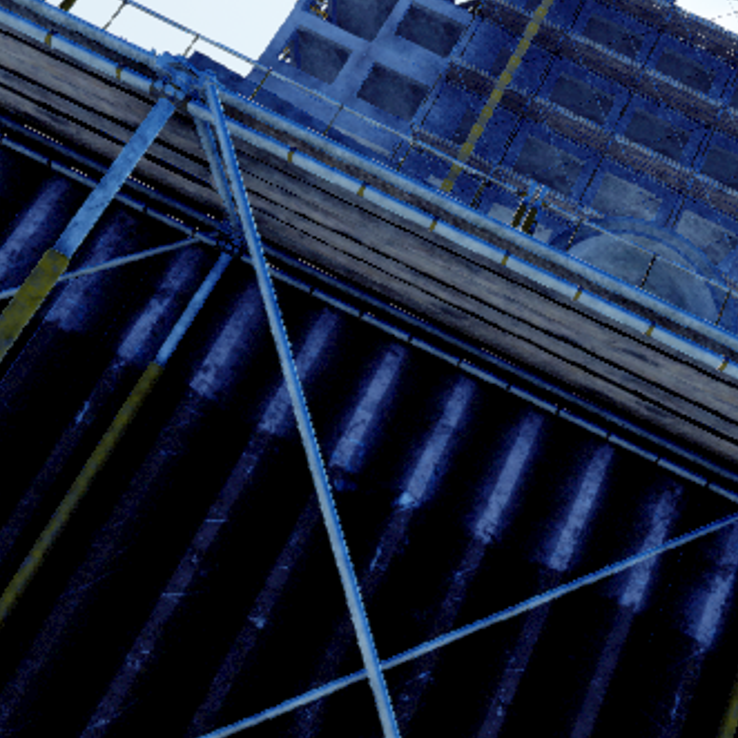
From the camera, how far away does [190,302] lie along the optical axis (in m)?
4.62

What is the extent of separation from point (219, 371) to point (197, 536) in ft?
3.39

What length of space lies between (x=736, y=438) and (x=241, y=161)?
124 inches

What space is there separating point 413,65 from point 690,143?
13614mm

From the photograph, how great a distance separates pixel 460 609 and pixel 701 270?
3345mm

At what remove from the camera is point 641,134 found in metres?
35.7

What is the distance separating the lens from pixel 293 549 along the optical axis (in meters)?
4.30

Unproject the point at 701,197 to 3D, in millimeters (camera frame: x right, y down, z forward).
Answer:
(15336, -7835, 31733)

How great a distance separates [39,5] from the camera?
3424 mm

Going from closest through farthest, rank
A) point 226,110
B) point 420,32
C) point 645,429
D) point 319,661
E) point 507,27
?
point 226,110 < point 319,661 < point 645,429 < point 507,27 < point 420,32

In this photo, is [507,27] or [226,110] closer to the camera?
[226,110]

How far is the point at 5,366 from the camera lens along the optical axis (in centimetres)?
469

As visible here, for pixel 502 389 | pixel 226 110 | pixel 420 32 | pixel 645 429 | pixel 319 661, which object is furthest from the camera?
pixel 420 32

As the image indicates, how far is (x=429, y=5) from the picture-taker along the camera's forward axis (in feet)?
115

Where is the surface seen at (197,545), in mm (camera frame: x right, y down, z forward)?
(-995, 1053, 4307)

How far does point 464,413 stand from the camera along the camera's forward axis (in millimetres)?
4588

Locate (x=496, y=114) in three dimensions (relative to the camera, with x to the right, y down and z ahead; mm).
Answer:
(6083, -11796, 33358)

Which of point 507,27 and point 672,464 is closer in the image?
point 672,464

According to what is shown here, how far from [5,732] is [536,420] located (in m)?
3.52

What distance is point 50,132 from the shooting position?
5.23 metres

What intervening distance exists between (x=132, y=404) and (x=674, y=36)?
38273 millimetres

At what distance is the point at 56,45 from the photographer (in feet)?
11.1

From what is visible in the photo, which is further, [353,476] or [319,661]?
[353,476]
